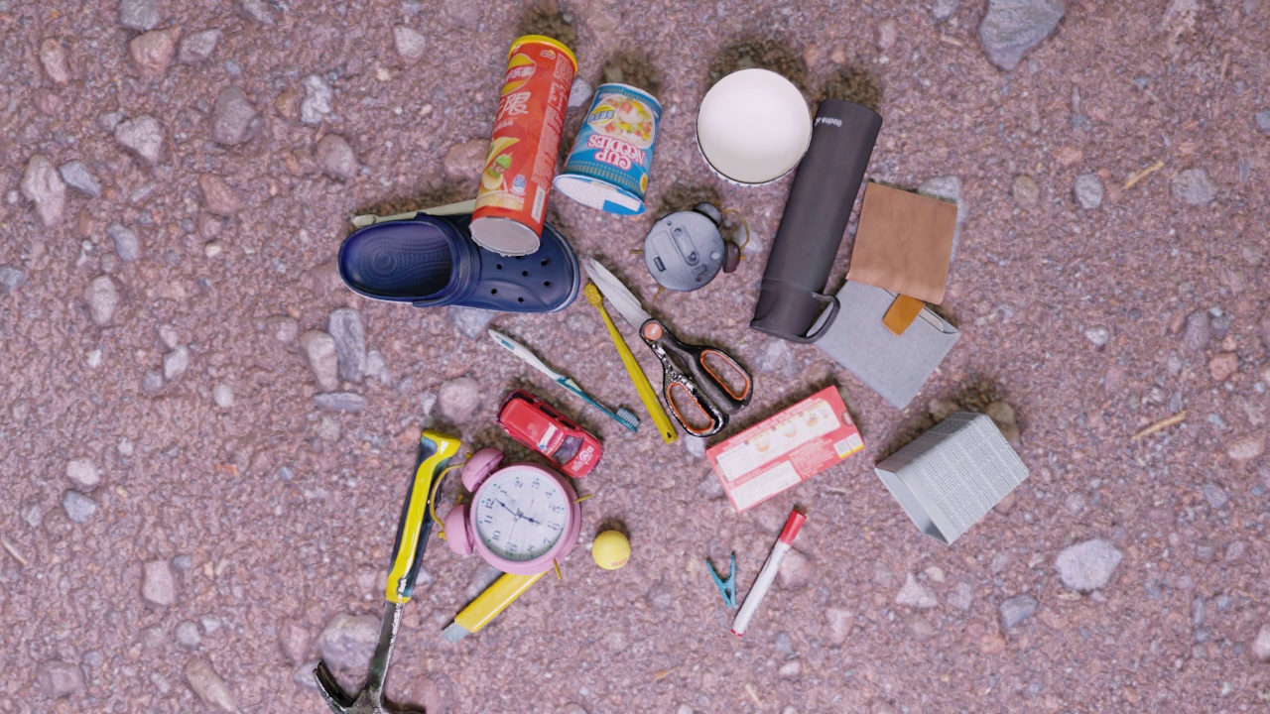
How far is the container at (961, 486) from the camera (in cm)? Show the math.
Edges: (905, 512), (1004, 436)
Physical size parallel to the image plane ≈ 12.6 cm
Apparent size = sqrt((1004 - 905)^2 + (512 - 436)^2) = 125 px
Focal length ≈ 910 px
Depth = focal length * physical size / apparent size = 910 * 12.6 / 125 = 91.7 cm
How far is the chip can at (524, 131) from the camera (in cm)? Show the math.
Edges: (547, 37), (501, 255)
Physical size parallel to the image plane ≈ 22.1 cm
Apparent size = sqrt((547 - 501)^2 + (255 - 37)^2) = 223 px
Depth = focal length * physical size / apparent size = 910 * 22.1 / 223 = 90.2 cm
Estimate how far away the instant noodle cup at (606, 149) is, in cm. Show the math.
Edges: (636, 87), (592, 208)
Physical size parallel to the image plane ≈ 13.1 cm
Apparent size = sqrt((636 - 592)^2 + (208 - 87)^2) = 129 px
Depth = focal length * physical size / apparent size = 910 * 13.1 / 129 = 92.4 cm
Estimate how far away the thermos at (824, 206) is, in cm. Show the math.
Edges: (851, 102), (787, 340)
Physical size parallel to the image plane ≈ 25.2 cm
Apparent size = sqrt((851 - 787)^2 + (340 - 102)^2) = 246 px
Depth = focal length * physical size / apparent size = 910 * 25.2 / 246 = 93.2 cm
